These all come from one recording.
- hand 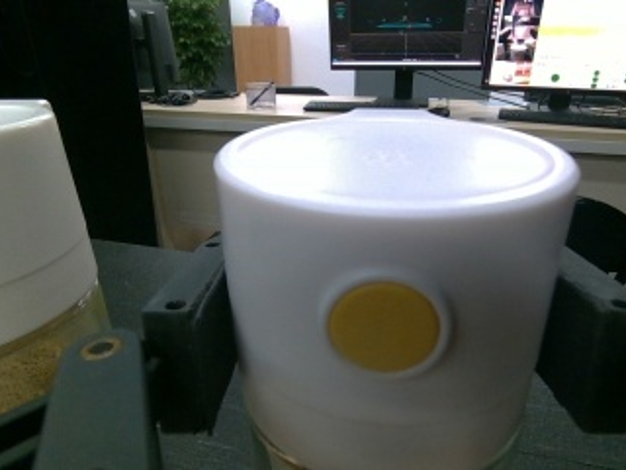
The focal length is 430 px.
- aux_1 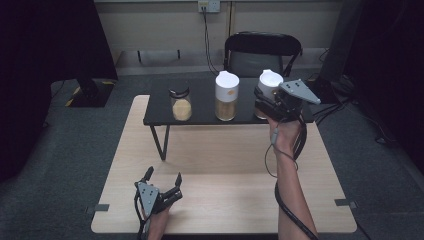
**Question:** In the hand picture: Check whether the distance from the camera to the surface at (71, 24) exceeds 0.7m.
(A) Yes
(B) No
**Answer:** (A) Yes

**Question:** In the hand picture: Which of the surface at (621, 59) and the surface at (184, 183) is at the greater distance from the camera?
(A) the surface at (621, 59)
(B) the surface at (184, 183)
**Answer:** (B) the surface at (184, 183)

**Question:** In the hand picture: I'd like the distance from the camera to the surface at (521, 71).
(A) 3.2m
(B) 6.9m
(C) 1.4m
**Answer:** (C) 1.4m

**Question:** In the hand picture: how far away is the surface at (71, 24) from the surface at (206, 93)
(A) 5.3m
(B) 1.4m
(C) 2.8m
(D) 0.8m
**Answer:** (D) 0.8m

